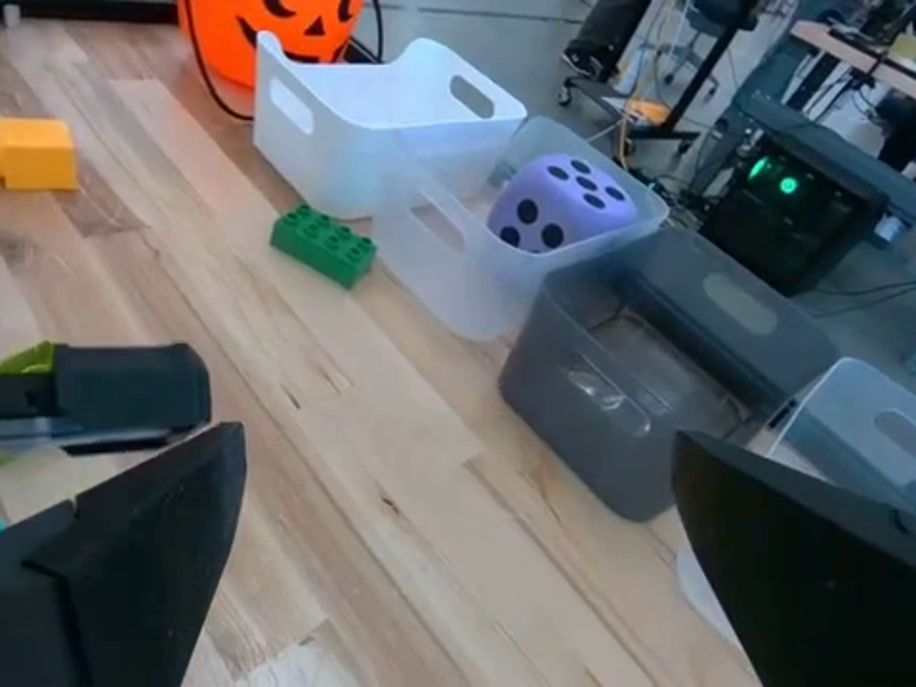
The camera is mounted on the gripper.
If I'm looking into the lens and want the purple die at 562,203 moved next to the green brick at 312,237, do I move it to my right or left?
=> right
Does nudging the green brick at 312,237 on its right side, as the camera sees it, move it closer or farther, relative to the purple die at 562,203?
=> farther
